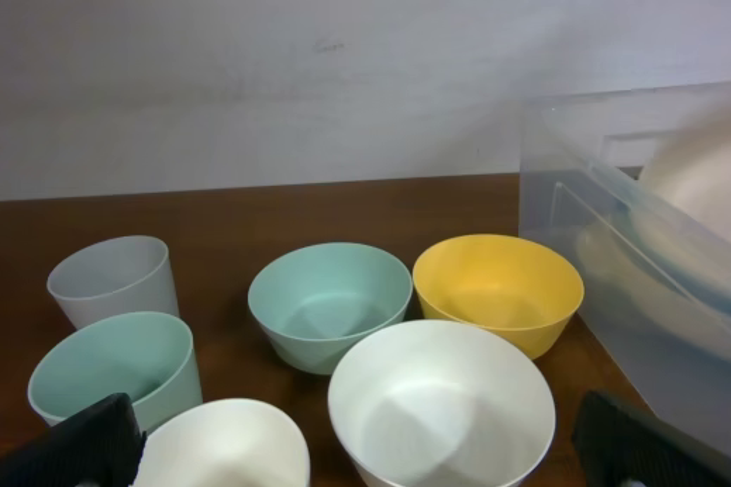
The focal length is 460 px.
How far across, left or right, is the white bowl at (x=442, y=408) from the jaws?
=> I'd say 0.050 m right.
How far must the end effector move forward until its tips are level with the white bowl at (x=442, y=408)?
=> 0.140 m more.
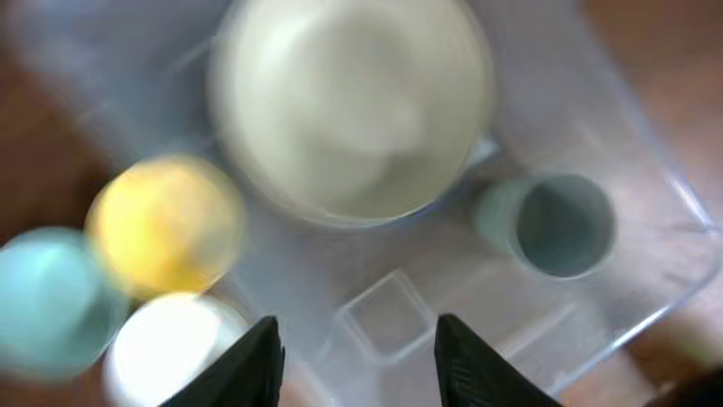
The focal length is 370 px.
How far across, left or right, is the yellow bowl at (x=167, y=224) from the jaws?
=> I'd say 0.186 m left.
How far must the end effector move forward until its tips are level with the yellow bowl at (x=167, y=224)?
=> 0.232 m more.
